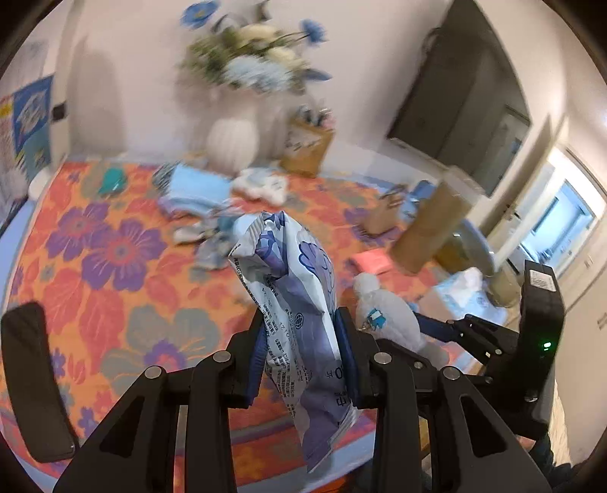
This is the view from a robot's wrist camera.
The floral-clothed table at pixel (114, 266) has a depth from the camera of 7 inches.
The spot at (178, 236) has a depth from the camera of 10 inches.
The spot at (198, 288) has a depth from the camera of 9 inches.
The spot at (238, 86) has a depth from the camera of 10 inches.
The spot at (117, 339) has a depth from the camera of 6 inches.
The spot at (230, 91) has a depth from the camera of 11 inches.
